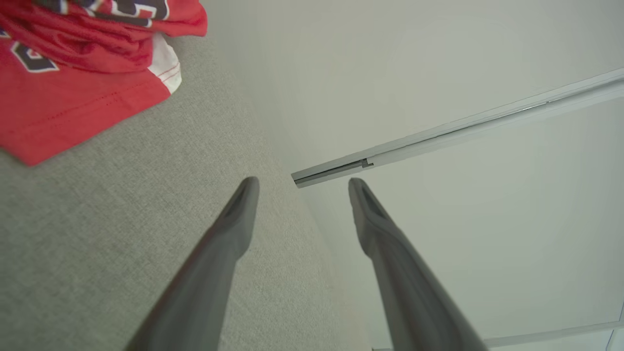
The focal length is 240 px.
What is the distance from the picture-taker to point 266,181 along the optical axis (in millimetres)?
337

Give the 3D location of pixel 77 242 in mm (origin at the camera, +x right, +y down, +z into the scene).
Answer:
(-126, 40, 123)

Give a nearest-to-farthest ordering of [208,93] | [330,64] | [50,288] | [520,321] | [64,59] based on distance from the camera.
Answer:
1. [50,288]
2. [64,59]
3. [208,93]
4. [330,64]
5. [520,321]

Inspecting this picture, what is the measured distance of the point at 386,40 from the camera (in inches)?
23.33

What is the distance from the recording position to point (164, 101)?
0.208 meters

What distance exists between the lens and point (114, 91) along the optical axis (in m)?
0.161

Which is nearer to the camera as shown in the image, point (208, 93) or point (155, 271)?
point (155, 271)

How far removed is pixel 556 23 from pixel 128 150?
0.874 metres

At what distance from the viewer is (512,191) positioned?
2.437 ft

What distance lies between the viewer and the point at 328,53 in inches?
24.31

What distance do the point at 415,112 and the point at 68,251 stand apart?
2.354 feet

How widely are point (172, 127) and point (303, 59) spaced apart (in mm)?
501

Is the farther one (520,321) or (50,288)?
(520,321)

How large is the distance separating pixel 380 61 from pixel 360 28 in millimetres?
94

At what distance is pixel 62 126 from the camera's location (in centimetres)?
12.6

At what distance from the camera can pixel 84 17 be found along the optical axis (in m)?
0.130

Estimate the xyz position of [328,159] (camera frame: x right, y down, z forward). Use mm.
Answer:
(54, -28, 757)

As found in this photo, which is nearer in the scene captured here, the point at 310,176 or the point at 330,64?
the point at 330,64

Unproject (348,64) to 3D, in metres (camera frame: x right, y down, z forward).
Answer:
(0.098, -0.272, 0.625)

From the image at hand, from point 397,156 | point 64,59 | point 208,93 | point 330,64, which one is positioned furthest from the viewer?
point 397,156

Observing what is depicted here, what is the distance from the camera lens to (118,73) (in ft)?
0.529

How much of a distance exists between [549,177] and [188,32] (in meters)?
0.992

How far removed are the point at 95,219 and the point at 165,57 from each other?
14.1cm
